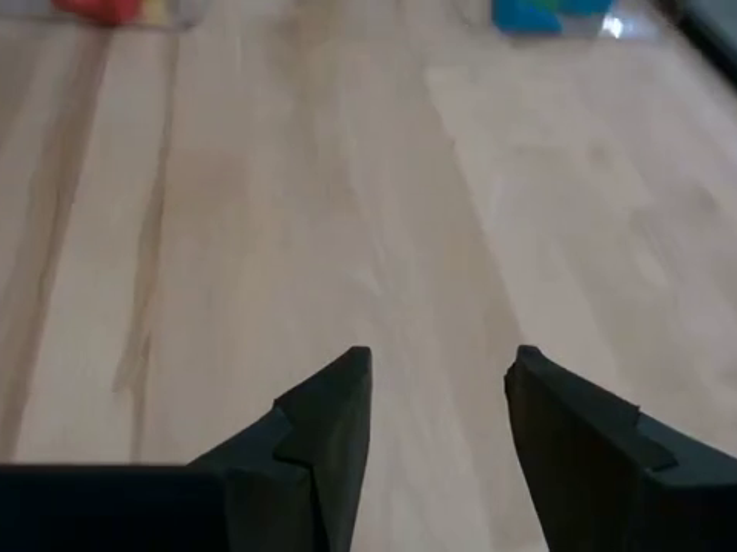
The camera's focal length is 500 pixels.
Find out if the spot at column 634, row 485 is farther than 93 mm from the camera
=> nope
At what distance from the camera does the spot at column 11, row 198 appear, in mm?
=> 284
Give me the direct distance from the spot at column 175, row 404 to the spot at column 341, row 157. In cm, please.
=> 18.6
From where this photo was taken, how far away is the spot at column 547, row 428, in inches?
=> 3.2
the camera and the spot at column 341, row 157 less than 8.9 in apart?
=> nope
